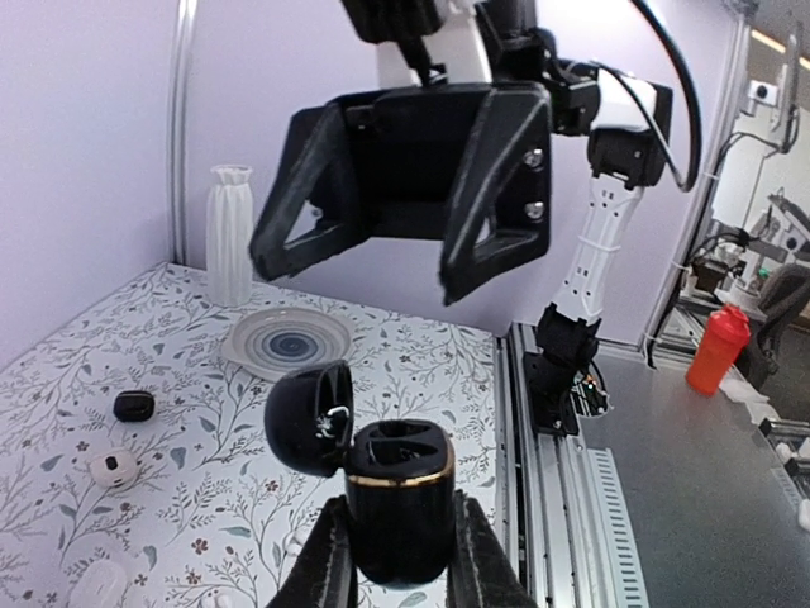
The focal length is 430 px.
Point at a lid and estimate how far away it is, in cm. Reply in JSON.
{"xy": [310, 404], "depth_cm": 8.3}
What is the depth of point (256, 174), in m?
0.786
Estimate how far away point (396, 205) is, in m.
0.191
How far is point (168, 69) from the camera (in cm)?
69.0
